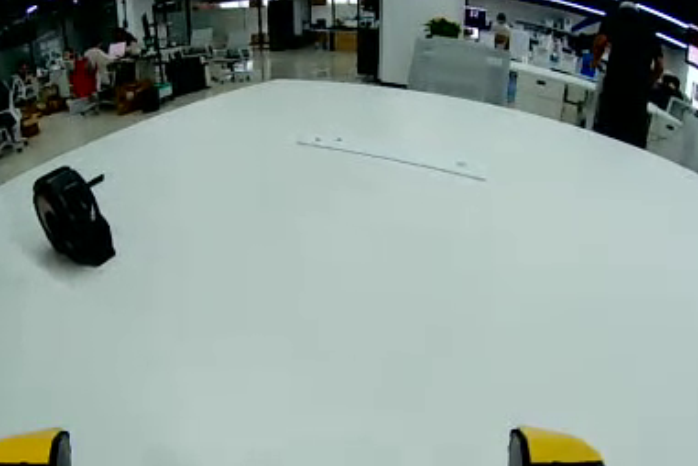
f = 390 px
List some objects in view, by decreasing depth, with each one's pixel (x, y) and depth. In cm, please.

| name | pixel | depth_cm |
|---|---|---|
| green potted plant | [440, 26] | 305.3 |
| white desk | [550, 92] | 231.5 |
| gray mesh chair | [438, 65] | 149.0 |
| black tape measure | [70, 217] | 31.5 |

